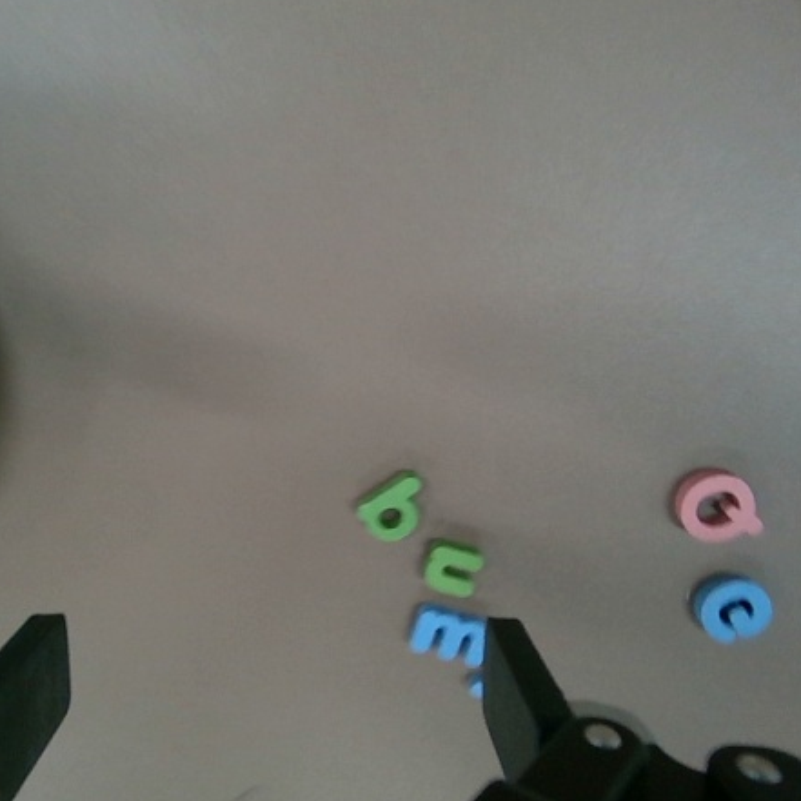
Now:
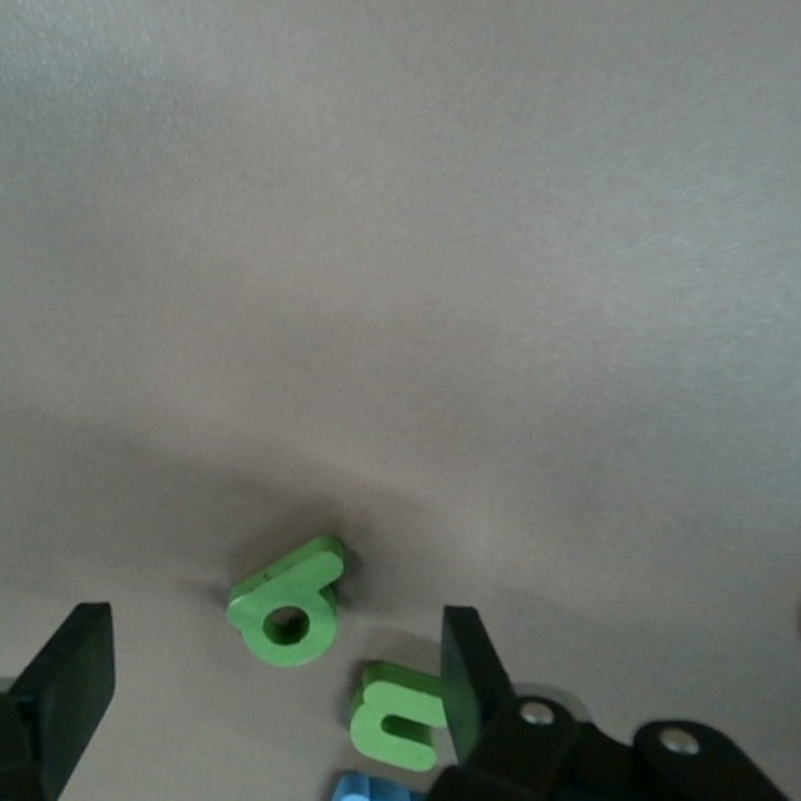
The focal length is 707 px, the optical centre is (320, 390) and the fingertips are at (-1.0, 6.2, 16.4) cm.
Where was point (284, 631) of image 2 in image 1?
[388, 522]
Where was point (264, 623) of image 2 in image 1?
[377, 518]
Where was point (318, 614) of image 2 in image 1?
[407, 512]
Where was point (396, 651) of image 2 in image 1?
[450, 530]
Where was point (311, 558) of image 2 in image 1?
[403, 481]
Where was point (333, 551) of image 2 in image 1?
[415, 477]
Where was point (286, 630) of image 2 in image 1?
[390, 521]
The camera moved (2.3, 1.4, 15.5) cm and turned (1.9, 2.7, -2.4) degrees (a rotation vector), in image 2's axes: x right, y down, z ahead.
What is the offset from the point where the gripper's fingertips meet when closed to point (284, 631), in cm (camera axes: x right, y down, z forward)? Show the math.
Match in image 1: (388, 522)
Lens distortion: small
With the camera's turn undone = (388, 522) rotated by (-1.9, -2.7, 2.4) degrees = (349, 548)
Disparity in y = 548 - 631 = -83 px
Pixels from centre = 548 - 390 = 158 px
Depth = (focal length * move down - pixels from centre * move ahead) / disparity = (707 * 1.4 - 158 * 15.5) / (-83) = (989.8 - 2449) / (-83) = -1459.2 / (-83) = 17.6 cm
Right of the camera = (x - centre x) * depth / focal length = (284 - 320) * 17.6 / 707 = -0.9 cm
Down from the camera = (y - centre y) * depth / focal length = (631 - 390) * 17.6 / 707 = 6.0 cm
From the fingertips = (right, down, depth) - fingertips = (-0.9, 6.0, 17.6) - (-1.0, 6.2, 16.4) = (0.1, -0.2, 1.2) cm
Would the fingertips close on that exact spot? maybe
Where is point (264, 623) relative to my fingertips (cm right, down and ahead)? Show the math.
Match in image 1: (377, 518)
Lens distortion: small
With the camera's turn undone = (377, 518) rotated by (-1.9, -2.7, 2.4) degrees = (338, 544)
Disparity in y = 544 - 623 = -79 px
Pixels from centre = 544 - 390 = 154 px
Depth = (focal length * move down - pixels from centre * move ahead) / disparity = (707 * 1.4 - 154 * 15.5) / (-79) = (989.8 - 2387) / (-79) = -1397.2 / (-79) = 17.7 cm
Right of the camera = (x - centre x) * depth / focal length = (264 - 320) * 17.7 / 707 = -1.4 cm
Down from the camera = (y - centre y) * depth / focal length = (623 - 390) * 17.7 / 707 = 5.8 cm
From the fingertips = (right, down, depth) - fingertips = (-1.4, 5.8, 17.7) - (-1.0, 6.2, 16.4) = (-0.4, -0.4, 1.3) cm
Would the fingertips close on that exact spot? maybe
